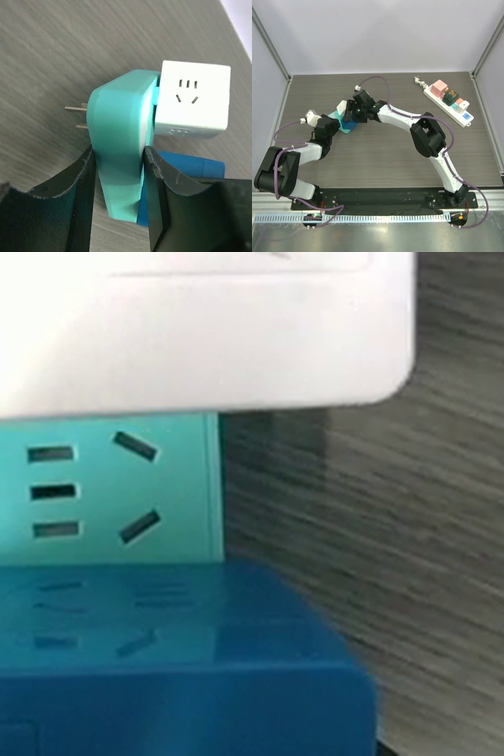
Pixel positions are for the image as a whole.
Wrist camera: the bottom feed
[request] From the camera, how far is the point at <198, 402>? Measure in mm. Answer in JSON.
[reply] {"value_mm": 122}
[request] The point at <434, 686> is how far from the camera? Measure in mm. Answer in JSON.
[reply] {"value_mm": 180}
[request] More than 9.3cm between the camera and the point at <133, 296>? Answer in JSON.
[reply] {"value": true}
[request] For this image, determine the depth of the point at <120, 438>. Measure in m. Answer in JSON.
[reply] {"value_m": 0.16}
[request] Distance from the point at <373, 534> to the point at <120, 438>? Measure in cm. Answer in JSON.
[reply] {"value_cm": 5}
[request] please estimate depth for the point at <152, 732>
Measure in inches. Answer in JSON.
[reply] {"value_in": 4}
